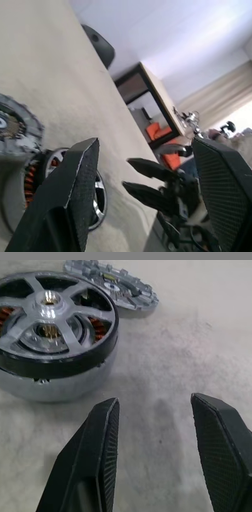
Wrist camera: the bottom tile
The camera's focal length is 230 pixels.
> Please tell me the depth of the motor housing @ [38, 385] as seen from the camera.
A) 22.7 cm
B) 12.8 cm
B
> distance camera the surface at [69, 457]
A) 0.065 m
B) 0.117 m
A
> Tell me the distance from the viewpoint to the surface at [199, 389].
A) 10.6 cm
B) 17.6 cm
B
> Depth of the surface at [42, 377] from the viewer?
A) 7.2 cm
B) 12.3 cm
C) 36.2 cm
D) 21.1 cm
B
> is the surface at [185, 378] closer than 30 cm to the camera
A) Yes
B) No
A
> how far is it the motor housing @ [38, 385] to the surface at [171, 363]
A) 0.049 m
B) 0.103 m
B
